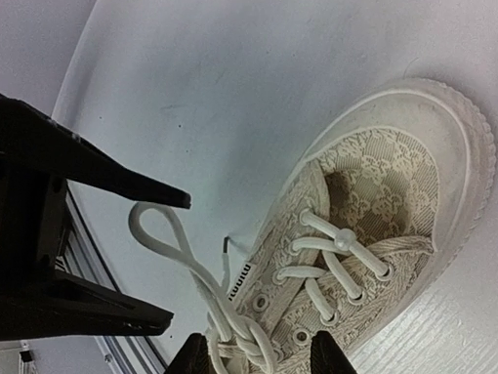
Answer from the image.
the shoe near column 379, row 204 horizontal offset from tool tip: 55 mm to the right
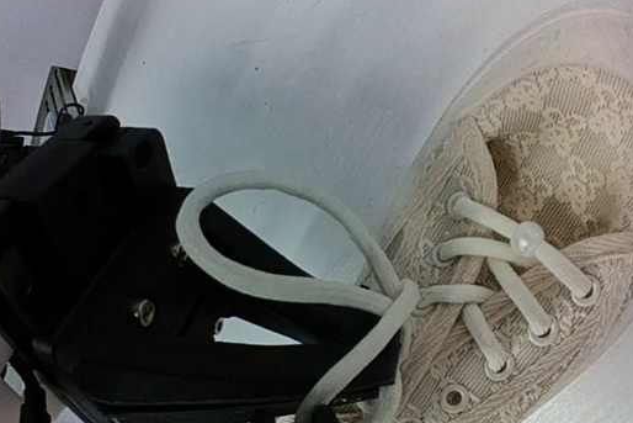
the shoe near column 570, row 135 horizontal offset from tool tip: 80 mm to the right
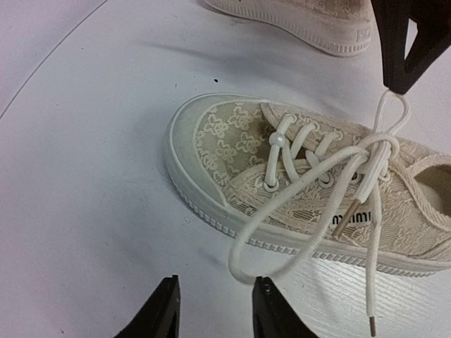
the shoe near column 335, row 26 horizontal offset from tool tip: 115 mm to the right
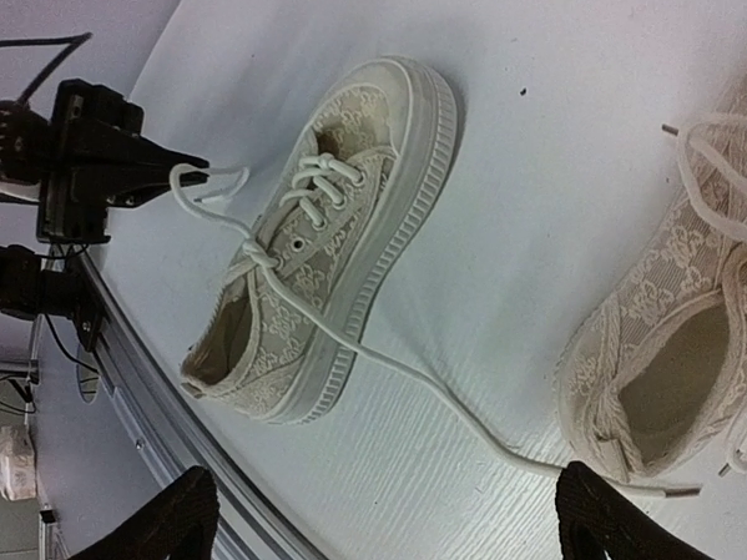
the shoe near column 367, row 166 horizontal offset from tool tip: 13 mm to the left
